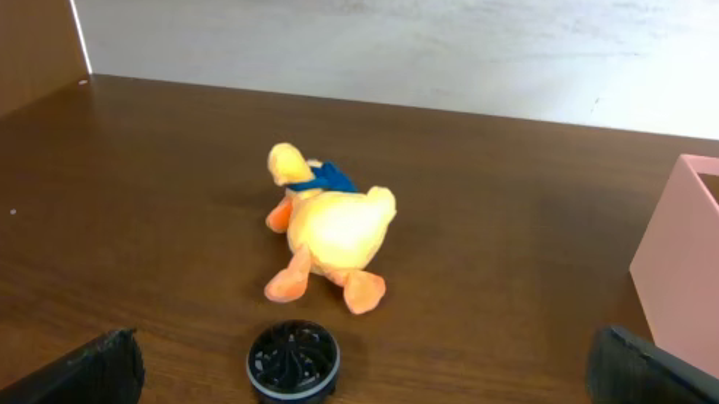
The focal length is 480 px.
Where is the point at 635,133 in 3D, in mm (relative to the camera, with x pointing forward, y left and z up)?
(564, -336, 83)

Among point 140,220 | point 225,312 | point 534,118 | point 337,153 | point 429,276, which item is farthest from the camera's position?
point 534,118

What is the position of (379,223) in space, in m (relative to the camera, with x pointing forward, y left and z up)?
(0.333, -0.015, -0.015)

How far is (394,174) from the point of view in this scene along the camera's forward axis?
1.565 ft

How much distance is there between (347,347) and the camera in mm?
303

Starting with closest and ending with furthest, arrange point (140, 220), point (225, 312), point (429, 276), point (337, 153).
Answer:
point (225, 312)
point (429, 276)
point (140, 220)
point (337, 153)

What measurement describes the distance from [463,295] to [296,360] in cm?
13.5

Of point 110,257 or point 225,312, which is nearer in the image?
point 225,312

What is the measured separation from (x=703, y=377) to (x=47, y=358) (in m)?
0.34

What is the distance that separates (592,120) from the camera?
574 millimetres

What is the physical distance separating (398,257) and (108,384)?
0.30 metres

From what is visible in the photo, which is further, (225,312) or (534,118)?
(534,118)

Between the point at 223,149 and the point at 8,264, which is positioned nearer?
the point at 8,264

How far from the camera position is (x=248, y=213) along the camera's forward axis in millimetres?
419

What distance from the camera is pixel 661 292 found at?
298 millimetres

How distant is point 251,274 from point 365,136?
0.24 metres

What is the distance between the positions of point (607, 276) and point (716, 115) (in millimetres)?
332

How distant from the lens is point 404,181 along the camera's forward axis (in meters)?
0.46

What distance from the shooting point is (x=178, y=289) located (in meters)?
0.34

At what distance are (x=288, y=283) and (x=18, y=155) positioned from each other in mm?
382

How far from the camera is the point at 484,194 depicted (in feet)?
1.48

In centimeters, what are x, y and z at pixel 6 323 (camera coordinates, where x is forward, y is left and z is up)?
(31.5, 23.2, -7.9)

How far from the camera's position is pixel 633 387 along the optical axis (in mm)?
80
